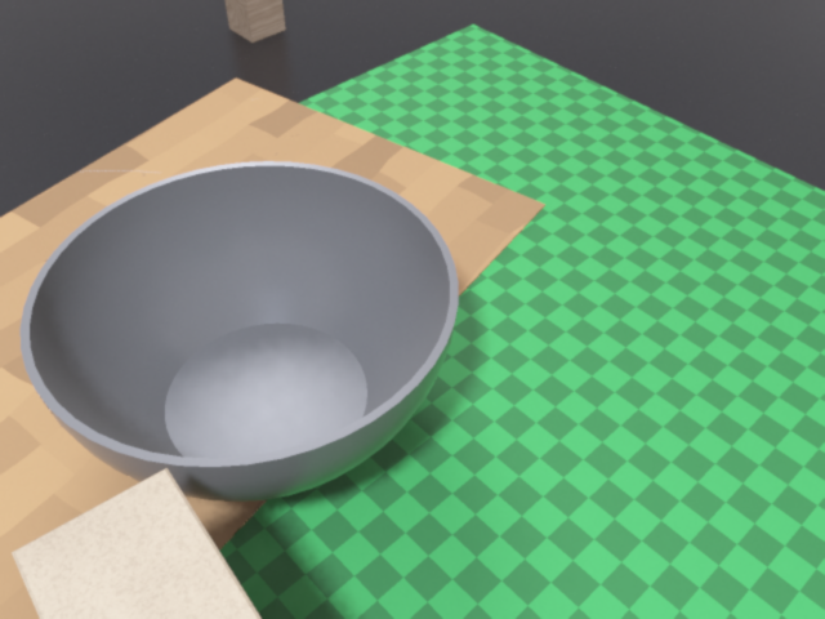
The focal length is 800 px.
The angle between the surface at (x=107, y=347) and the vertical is 33°.
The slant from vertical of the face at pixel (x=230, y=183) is 6°.
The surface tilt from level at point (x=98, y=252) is 79°.
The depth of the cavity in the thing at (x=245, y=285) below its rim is 0.058 meters.
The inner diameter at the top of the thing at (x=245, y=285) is 0.134 meters.
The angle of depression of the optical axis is 45°.
